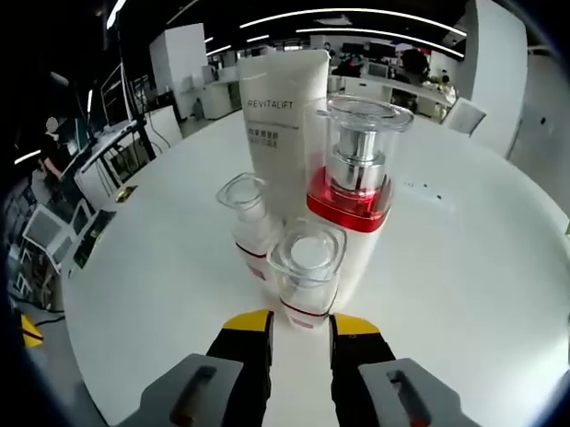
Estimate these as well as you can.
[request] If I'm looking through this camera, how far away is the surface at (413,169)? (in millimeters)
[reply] The depth is 308 mm.
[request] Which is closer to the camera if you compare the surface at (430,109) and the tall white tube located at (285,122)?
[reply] The tall white tube located at (285,122), I think.
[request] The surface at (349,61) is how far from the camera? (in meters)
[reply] The depth is 1.575 m.
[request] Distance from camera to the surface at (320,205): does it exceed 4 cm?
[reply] yep
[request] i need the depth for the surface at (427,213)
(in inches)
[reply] 9.0 in from the camera.
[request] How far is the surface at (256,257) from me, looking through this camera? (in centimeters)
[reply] Depth: 12.0 cm.
